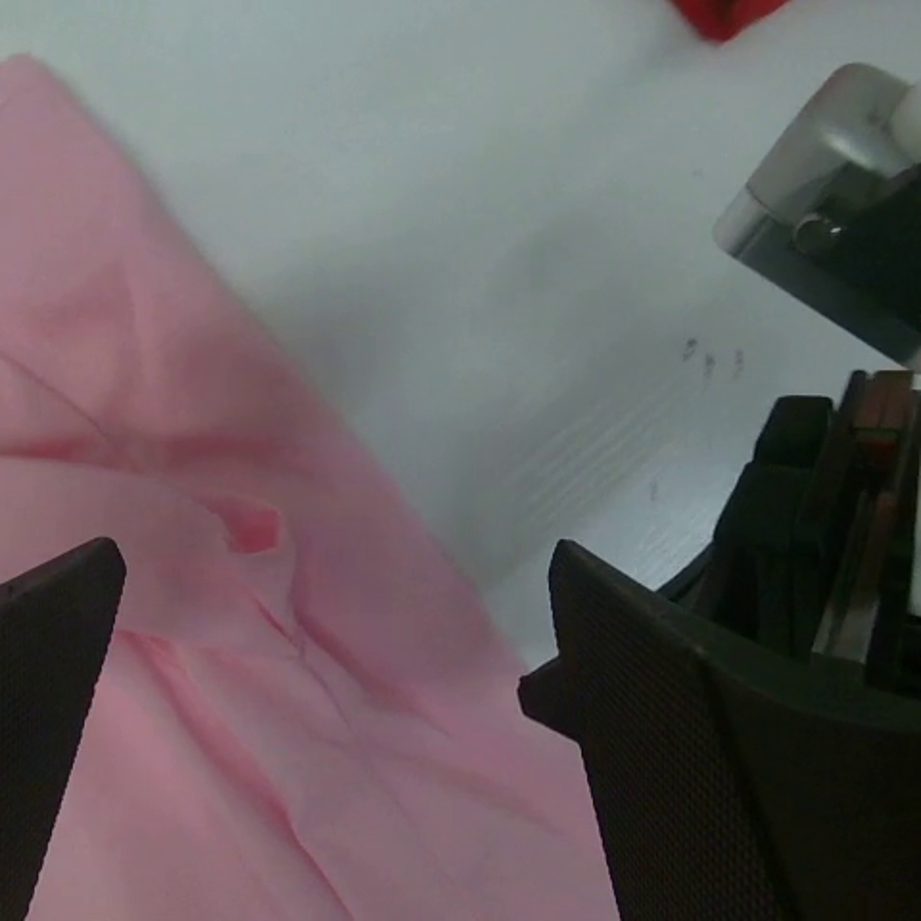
<question>For alignment with the cloth at pixel (4,373), would you move the gripper left or right?</question>
<answer>left</answer>
<question>Tell me how much farther the gripper must advance to line up with the cloth at pixel (4,373). No need to be exact.</question>
<answer>9 cm</answer>
